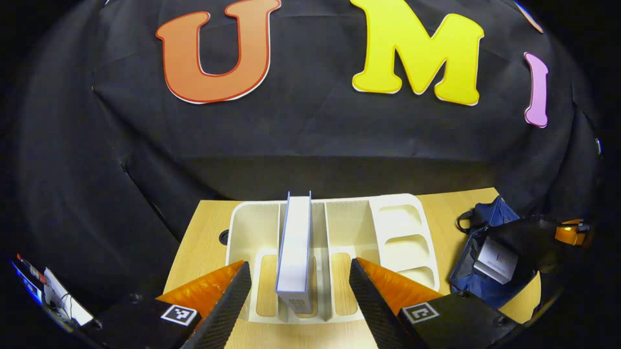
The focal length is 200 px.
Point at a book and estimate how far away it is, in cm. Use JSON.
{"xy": [295, 251], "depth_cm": 19.6}
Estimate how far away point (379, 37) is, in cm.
27.1
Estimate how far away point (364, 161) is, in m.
0.467
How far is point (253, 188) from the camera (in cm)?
52.9
